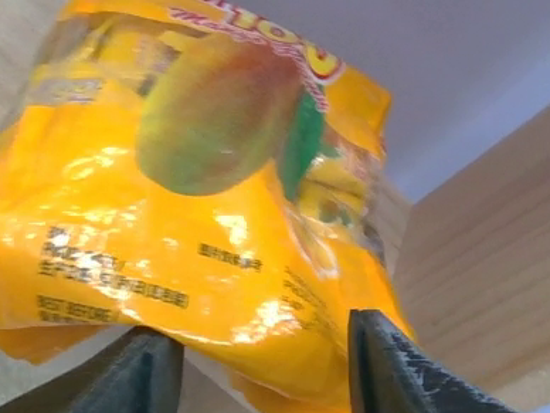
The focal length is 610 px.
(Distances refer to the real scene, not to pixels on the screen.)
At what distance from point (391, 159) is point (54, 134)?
1.133 feet

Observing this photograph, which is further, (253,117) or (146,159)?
(253,117)

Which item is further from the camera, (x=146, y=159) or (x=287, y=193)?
(x=287, y=193)

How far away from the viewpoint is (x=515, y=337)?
0.209 meters

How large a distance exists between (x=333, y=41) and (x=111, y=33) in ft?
0.918

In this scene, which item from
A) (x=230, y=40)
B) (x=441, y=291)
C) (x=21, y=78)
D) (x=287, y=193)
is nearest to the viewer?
(x=287, y=193)

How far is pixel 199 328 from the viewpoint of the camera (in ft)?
0.427

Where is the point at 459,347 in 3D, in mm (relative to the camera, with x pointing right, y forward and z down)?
(72, 232, 54)

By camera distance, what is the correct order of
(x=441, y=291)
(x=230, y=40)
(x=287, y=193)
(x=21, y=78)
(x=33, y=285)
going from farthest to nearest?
(x=441, y=291)
(x=21, y=78)
(x=230, y=40)
(x=287, y=193)
(x=33, y=285)

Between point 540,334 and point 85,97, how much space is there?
15.9 cm

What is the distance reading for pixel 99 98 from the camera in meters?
0.154

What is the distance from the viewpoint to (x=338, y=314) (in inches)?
6.01

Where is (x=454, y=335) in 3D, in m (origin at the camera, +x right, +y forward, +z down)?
(0.072, 0.240, 0.052)

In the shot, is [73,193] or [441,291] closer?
[73,193]

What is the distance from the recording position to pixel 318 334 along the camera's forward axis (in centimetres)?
13.8

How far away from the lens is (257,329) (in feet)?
0.435

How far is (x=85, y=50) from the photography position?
0.556 feet

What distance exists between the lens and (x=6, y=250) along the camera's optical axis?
0.422ft

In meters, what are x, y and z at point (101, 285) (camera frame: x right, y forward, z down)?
(-0.036, 0.128, 0.017)

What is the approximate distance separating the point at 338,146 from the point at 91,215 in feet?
0.330

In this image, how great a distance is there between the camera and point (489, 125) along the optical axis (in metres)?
0.420

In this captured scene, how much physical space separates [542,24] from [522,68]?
30mm

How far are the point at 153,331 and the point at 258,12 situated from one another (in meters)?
0.356
